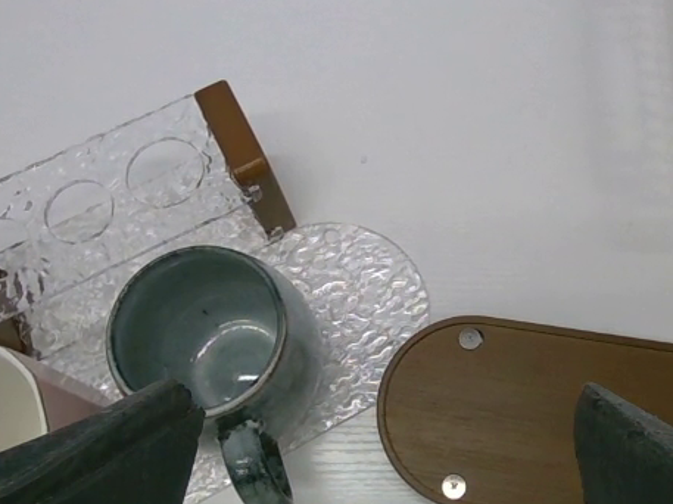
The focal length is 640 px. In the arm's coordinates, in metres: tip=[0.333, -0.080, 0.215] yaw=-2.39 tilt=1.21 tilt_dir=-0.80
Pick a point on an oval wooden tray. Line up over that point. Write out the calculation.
Oval wooden tray: pixel (477, 406)
Spot straight below the gripper: (411, 469)
Offset right in the picture: about 0.035 m
Offset up in the picture: about 0.032 m
Picture right, in the arm's axes = (cos(yaw), sin(yaw)) = (cos(-2.39), sin(-2.39)) = (-0.731, -0.683)
Picture up, in the arm's axes = (-sin(yaw), cos(yaw)) = (0.683, -0.731)
Move = offset right * picture right + offset up * picture up = 0.035 * (-0.731, -0.683) + 0.032 * (0.683, -0.731) = (-0.004, -0.047) m
Target = tip + move = (0.333, -0.080) + (-0.004, -0.047) = (0.329, -0.127) m
Distance to move = sqrt((-0.004)^2 + (-0.047)^2) = 0.047 m
Lined up to begin with (within 0.02 m)? 0.047 >= 0.02, so no
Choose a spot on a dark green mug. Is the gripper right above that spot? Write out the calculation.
Dark green mug: pixel (212, 327)
Spot straight below the gripper: (411, 469)
Offset right in the picture: about -0.108 m
Offset up in the picture: about 0.075 m
Picture right, in the arm's axes = (cos(yaw), sin(yaw)) = (cos(-2.39), sin(-2.39)) = (-0.731, -0.683)
Picture up, in the arm's axes = (-sin(yaw), cos(yaw)) = (0.683, -0.731)
Move = offset right * picture right + offset up * picture up = -0.108 * (-0.731, -0.683) + 0.075 * (0.683, -0.731) = (0.130, 0.019) m
Target = tip + move = (0.333, -0.080) + (0.130, 0.019) = (0.463, -0.061) m
Distance to move = sqrt(0.130^2 + 0.019^2) = 0.131 m
Lined up (within 0.02 m)? 0.131 >= 0.02, so no
